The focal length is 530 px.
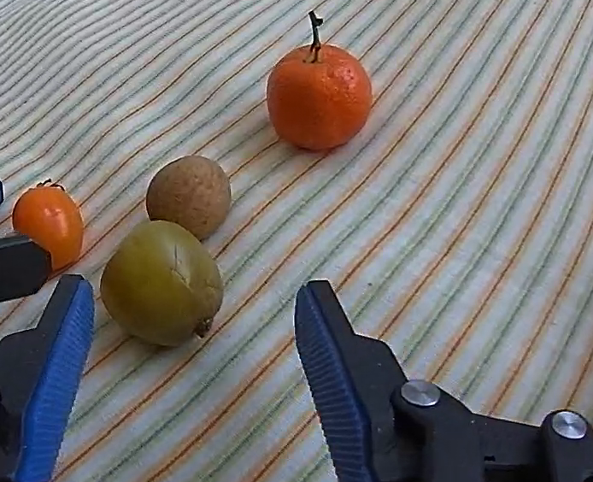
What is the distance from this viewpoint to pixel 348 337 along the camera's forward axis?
0.10 m

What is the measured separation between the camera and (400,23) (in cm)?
21.9

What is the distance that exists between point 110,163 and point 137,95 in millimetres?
36

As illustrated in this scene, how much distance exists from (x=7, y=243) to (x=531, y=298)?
0.15m

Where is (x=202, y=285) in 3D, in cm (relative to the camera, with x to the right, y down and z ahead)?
(-2.4, 1.2, 13.7)

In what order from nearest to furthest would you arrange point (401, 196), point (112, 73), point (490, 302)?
point (490, 302) → point (401, 196) → point (112, 73)

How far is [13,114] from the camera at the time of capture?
0.690 feet

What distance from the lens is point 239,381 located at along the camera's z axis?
0.14 metres

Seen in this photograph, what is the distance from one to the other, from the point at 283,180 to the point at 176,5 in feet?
0.42

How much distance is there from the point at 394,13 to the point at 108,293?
176mm

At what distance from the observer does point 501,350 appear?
0.457 ft

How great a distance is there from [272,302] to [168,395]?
0.04m

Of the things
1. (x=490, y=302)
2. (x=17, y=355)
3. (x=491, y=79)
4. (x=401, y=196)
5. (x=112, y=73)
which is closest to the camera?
(x=17, y=355)

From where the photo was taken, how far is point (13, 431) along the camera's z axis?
0.07m

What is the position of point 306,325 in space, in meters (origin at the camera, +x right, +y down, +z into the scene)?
(0.003, 0.018, 0.115)

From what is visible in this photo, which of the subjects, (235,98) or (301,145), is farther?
(235,98)

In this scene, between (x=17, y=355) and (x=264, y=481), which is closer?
(x=17, y=355)

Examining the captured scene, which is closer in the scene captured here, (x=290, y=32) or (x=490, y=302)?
(x=490, y=302)

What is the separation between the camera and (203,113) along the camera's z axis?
200mm

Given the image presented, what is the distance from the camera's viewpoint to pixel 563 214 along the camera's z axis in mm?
161

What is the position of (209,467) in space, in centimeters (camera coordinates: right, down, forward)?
(-2.0, 6.0, 12.8)

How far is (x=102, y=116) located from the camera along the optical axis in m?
0.20

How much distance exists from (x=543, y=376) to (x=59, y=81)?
0.23 metres
